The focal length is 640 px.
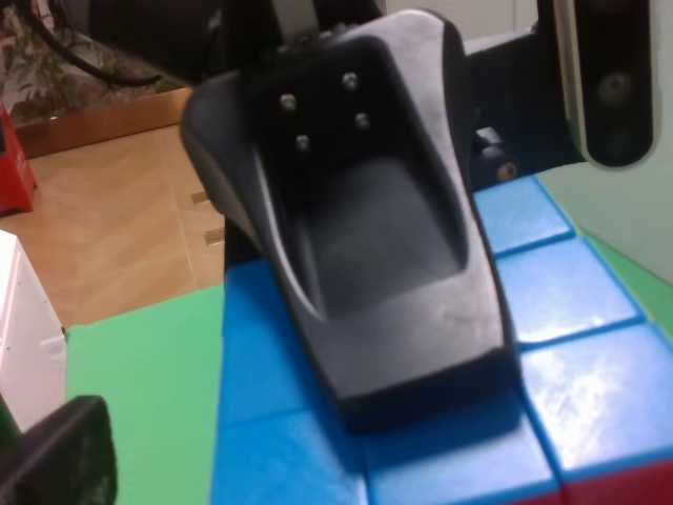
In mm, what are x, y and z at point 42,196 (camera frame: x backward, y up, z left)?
(-2564, 226, 1174)

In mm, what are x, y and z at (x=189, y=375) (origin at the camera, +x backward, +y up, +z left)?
(-589, -112, 136)

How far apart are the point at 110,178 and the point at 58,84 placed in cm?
62.2

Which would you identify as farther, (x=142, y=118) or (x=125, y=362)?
(x=142, y=118)

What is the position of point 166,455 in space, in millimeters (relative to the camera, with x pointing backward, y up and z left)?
(-518, -162, 138)

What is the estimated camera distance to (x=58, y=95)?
9.606 ft

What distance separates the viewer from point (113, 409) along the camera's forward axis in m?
0.56

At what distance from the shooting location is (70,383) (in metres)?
0.60

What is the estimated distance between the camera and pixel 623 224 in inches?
25.51

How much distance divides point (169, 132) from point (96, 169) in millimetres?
414

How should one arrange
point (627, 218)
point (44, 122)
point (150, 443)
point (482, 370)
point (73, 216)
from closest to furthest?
point (482, 370), point (150, 443), point (627, 218), point (73, 216), point (44, 122)

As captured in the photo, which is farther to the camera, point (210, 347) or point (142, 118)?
point (142, 118)

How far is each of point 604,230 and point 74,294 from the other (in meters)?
1.67

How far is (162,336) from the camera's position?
2.095 ft

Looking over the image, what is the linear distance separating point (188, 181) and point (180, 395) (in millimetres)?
2066

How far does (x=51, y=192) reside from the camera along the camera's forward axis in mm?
2583

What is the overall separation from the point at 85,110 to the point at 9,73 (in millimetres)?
344

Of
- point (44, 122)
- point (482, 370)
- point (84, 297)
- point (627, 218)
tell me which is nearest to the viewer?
point (482, 370)

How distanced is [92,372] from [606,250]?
0.53m

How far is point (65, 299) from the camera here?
1930 mm

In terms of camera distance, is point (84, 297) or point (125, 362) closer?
point (125, 362)

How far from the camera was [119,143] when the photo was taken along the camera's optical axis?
2.94 m

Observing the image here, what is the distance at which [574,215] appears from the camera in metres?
0.72
